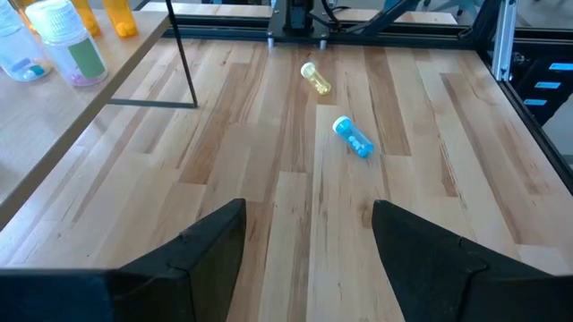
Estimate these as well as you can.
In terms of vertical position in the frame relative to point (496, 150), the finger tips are further down.
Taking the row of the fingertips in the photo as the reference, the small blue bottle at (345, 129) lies above it.
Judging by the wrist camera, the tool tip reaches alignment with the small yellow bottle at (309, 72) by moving up.
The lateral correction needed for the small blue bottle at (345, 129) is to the right.
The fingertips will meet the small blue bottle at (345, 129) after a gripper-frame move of 0.07 metres to the right, 0.04 metres down and 0.30 metres forward.
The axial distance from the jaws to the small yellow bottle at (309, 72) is 0.43 metres.
